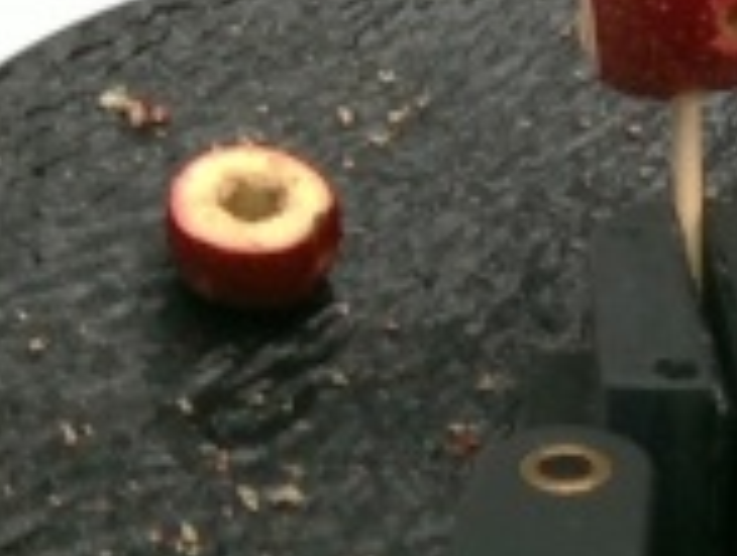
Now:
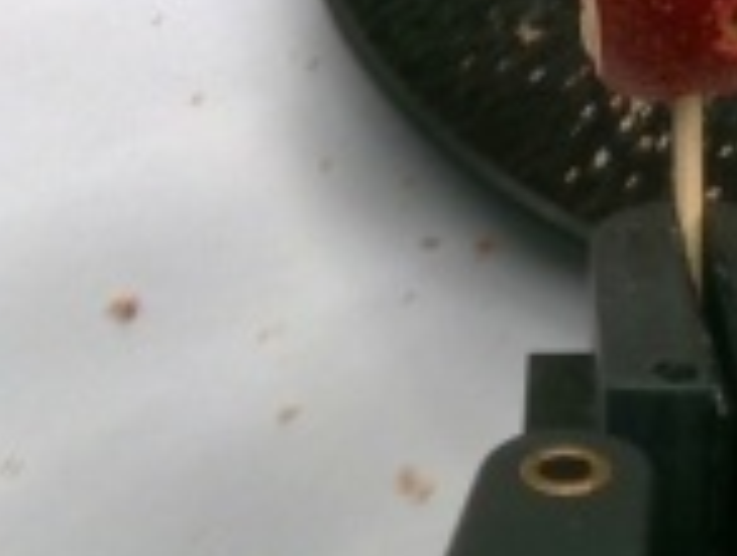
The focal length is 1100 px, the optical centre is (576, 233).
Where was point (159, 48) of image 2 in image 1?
out of view
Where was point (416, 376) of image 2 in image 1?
out of view
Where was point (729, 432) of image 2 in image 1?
on the gripper
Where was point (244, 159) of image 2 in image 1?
out of view
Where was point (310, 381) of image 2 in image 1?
out of view
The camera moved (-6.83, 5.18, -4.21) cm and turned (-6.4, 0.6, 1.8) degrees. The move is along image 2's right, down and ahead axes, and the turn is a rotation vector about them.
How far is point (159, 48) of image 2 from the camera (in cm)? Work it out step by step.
In image 1: out of view, so can't triangulate
Estimated depth ~ 21.0 cm
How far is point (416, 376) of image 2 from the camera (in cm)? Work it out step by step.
In image 1: out of view, so can't triangulate
Estimated depth ~ 17.3 cm
